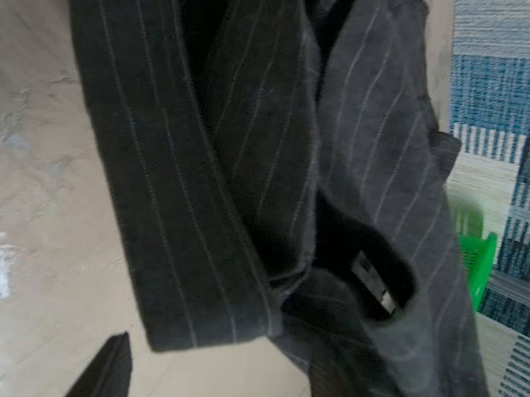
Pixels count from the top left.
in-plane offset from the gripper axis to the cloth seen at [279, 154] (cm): right 1.8 / up 3.8
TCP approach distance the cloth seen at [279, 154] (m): 0.033
